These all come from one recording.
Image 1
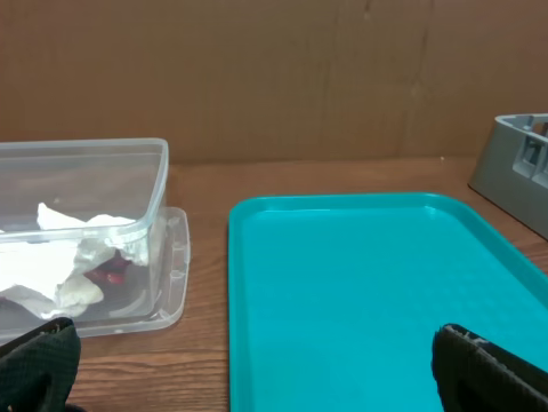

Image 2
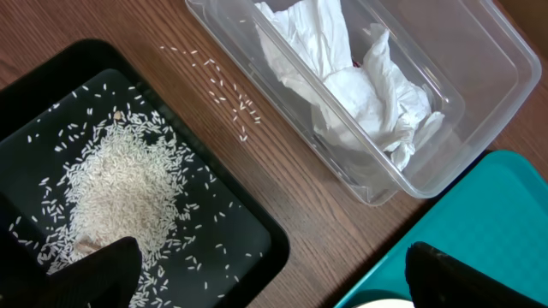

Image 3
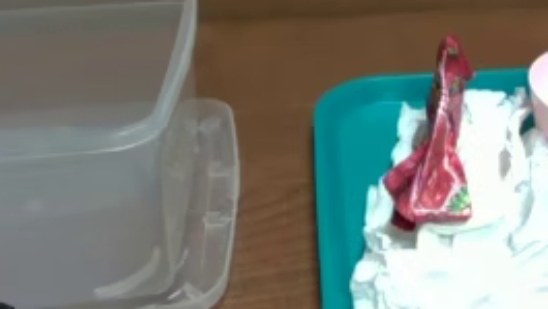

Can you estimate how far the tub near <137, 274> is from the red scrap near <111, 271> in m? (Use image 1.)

~0.020 metres

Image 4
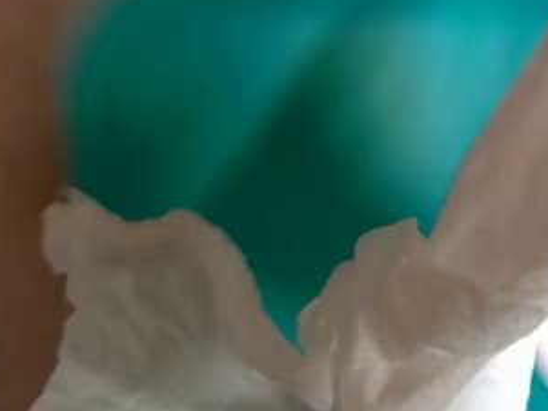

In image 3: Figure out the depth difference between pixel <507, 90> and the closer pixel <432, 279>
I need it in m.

~0.154 metres

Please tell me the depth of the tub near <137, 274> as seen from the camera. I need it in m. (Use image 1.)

~0.289 metres

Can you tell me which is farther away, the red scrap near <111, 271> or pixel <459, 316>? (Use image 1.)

pixel <459, 316>

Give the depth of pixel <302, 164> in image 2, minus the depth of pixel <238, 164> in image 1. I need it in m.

-0.300 metres

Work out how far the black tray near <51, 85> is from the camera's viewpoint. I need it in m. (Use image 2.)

~0.266 metres

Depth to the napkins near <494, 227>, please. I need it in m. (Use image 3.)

~0.325 metres

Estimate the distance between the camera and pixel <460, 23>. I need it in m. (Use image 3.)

~0.574 metres

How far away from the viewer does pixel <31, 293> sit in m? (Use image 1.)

~0.278 metres

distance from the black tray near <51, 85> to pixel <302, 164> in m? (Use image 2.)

~0.261 metres

